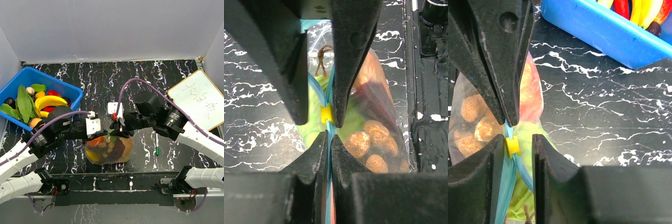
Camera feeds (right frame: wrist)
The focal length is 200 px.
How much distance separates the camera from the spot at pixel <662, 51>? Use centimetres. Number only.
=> 34.3
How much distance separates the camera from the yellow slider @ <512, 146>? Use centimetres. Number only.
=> 13.5
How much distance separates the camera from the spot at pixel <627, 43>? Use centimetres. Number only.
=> 37.5
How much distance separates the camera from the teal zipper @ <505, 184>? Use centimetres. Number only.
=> 13.3
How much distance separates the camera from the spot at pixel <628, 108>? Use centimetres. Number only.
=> 44.7
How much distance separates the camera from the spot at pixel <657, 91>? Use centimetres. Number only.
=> 47.4
